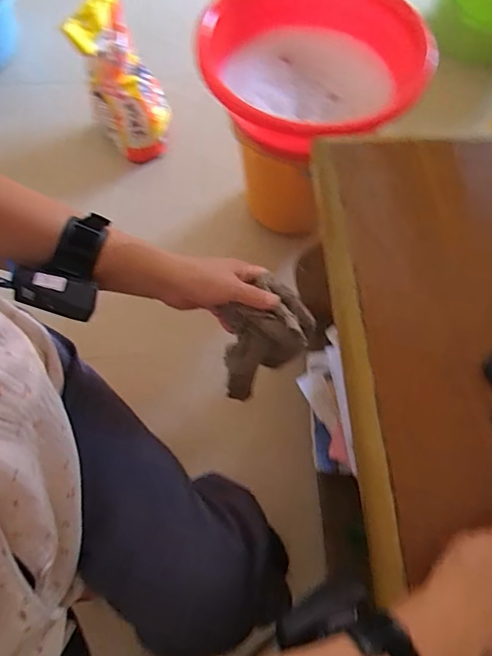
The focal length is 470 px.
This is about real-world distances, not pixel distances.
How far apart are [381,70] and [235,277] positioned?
587 mm

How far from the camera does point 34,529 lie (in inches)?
13.44

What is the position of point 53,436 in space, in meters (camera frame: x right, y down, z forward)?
(-0.143, 0.080, 0.354)

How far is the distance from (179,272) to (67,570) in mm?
280

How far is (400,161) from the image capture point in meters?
0.566

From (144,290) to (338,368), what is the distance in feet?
1.523

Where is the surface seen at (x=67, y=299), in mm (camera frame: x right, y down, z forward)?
(-155, -25, 410)

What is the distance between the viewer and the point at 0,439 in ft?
0.963

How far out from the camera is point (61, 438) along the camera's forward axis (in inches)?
14.24

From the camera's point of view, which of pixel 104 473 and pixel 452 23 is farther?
pixel 452 23

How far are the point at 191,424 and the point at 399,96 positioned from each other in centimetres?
77.6

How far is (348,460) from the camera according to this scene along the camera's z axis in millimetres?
786

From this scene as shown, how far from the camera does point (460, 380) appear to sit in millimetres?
495

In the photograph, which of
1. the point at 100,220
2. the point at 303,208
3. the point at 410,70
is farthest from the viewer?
the point at 303,208

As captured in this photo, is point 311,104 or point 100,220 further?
point 311,104

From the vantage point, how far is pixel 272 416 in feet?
3.426

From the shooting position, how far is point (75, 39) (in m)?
0.948

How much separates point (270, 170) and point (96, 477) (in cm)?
78.9

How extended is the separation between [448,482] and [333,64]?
714 millimetres

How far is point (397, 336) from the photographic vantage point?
1.748ft

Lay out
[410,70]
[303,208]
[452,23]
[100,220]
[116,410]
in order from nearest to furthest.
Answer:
1. [100,220]
2. [116,410]
3. [410,70]
4. [303,208]
5. [452,23]

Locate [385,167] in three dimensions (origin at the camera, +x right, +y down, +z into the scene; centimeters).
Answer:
(16.8, -19.4, 56.3)

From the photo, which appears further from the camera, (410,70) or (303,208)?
(303,208)
